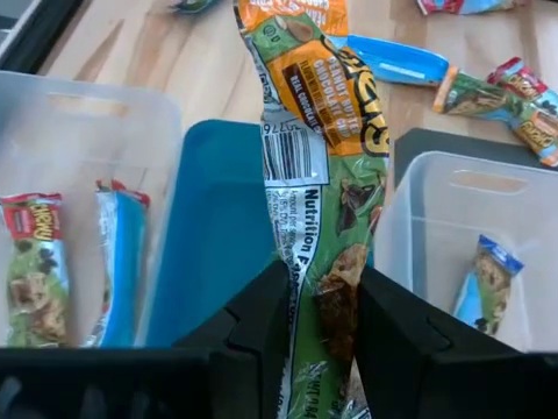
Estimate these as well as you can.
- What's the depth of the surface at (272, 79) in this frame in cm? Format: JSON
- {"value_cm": 9.5}
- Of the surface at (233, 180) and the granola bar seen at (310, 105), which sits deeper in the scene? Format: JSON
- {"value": "surface at (233, 180)"}
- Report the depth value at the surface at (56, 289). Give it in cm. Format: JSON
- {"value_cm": 25.4}
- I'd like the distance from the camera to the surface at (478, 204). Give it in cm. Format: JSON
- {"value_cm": 33.5}
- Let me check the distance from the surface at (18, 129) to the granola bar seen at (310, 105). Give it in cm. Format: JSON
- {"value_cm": 30.2}
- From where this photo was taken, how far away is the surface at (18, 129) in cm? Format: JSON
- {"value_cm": 30.0}
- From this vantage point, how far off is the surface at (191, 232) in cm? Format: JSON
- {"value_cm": 27.4}
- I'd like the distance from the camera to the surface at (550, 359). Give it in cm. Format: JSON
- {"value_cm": 3.5}
